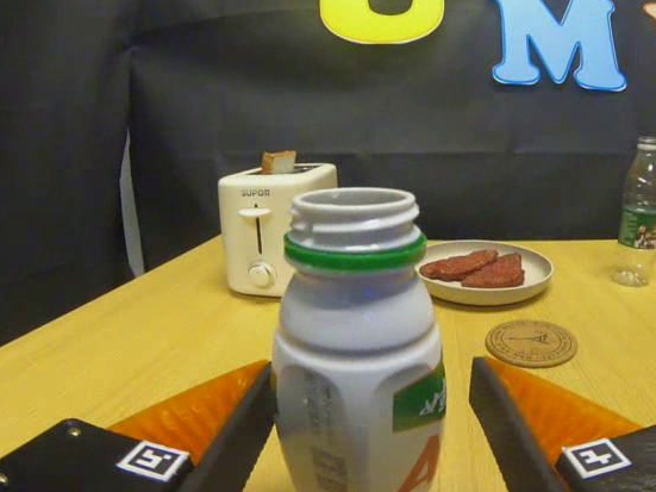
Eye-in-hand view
the white toaster at (267, 226) depth (from camera) (centimeters)	41
the plate at (532, 285) vs the light wooden counter at (108, 353) closest	light wooden counter
depth at the round coaster at (531, 343) (centimeters)	31
